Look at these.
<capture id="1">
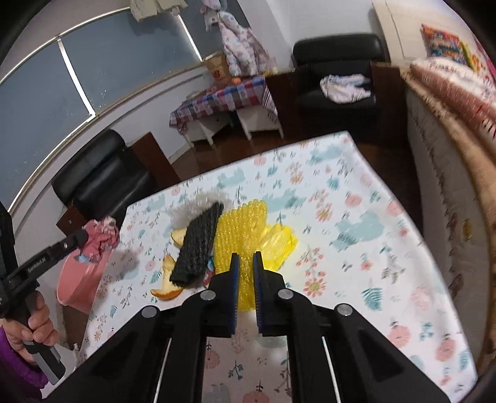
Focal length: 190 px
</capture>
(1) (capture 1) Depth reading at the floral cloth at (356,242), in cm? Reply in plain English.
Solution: From the lens, the floral cloth at (356,242) is about 17.4cm away.
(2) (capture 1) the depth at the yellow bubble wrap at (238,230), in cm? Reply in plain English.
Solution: The yellow bubble wrap at (238,230) is at a depth of 14.8cm.
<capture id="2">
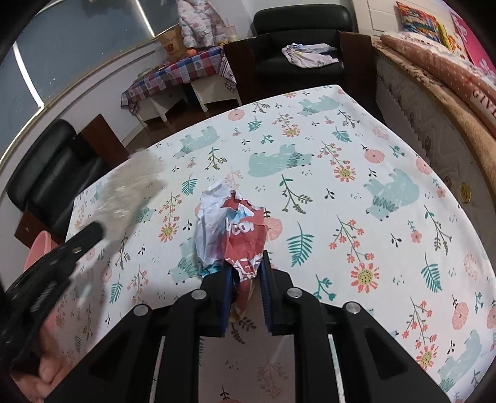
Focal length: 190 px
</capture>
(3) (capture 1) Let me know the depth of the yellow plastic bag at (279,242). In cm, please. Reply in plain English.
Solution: The yellow plastic bag at (279,242) is at a depth of 18.8cm.
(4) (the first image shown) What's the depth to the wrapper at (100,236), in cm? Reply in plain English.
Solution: The camera sees the wrapper at (100,236) at a depth of 18.6cm.
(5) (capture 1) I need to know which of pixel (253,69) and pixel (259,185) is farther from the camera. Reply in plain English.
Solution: When pixel (253,69) and pixel (259,185) are compared by camera distance, the farther is pixel (253,69).
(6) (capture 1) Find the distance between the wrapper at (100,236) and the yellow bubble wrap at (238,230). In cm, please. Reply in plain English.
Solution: The real-world distance between the wrapper at (100,236) and the yellow bubble wrap at (238,230) is approximately 18.1cm.
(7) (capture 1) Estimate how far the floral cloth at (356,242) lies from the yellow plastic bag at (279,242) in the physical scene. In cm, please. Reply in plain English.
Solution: The direct distance between the yellow plastic bag at (279,242) and the floral cloth at (356,242) works out to 8.3cm.
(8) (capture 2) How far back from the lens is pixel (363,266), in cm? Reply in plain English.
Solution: From where the picture was taken, pixel (363,266) is about 10.5cm away.
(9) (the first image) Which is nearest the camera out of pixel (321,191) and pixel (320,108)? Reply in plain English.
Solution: From the camera's viewpoint, the closer of pixel (321,191) and pixel (320,108) is pixel (321,191).
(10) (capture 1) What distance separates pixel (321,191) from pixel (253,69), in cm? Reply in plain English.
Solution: The real-world distance between pixel (321,191) and pixel (253,69) is approximately 174.9cm.
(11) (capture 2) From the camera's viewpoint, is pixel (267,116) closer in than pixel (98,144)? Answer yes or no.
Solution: yes
